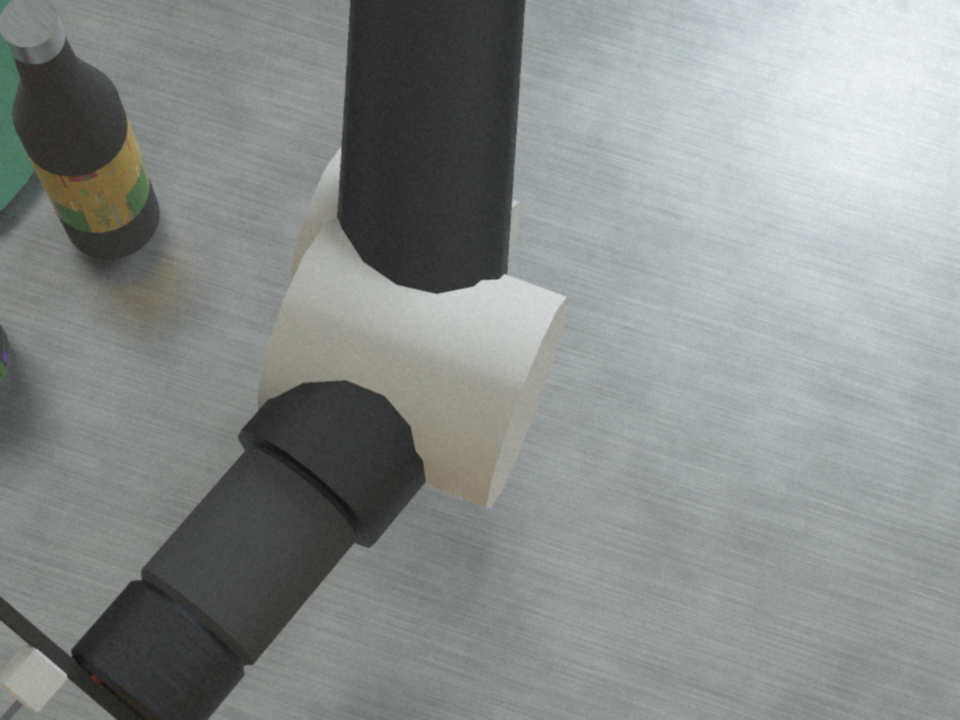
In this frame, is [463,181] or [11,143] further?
[11,143]

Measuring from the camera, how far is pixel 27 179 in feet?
3.71

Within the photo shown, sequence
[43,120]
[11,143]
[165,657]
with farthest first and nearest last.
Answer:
[11,143], [43,120], [165,657]

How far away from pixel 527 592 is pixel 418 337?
0.39 meters

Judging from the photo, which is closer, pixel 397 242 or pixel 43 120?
pixel 397 242

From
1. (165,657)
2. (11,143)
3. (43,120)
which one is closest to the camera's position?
(165,657)

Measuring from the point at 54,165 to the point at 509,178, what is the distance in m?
0.37

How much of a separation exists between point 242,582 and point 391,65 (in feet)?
0.68

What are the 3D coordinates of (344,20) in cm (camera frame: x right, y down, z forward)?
(-8.9, -22.2, 119.0)

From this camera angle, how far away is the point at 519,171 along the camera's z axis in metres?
1.15

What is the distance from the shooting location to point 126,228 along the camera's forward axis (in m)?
1.10

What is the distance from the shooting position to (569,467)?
42.63 inches

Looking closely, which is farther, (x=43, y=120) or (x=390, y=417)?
(x=43, y=120)

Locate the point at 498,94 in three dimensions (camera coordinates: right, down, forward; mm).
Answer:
(7, -105, 718)

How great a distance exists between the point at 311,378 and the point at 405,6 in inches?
5.86

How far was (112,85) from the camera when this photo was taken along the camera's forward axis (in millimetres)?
1011

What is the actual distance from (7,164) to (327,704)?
394 mm

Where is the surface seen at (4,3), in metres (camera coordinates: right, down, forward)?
(-0.308, -0.231, 1.178)

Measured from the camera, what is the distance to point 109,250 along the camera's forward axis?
1.12 meters

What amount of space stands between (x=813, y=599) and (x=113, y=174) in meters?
0.47

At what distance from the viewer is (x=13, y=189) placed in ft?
3.70

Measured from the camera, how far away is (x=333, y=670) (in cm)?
103.9

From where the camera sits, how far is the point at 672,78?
1176 millimetres
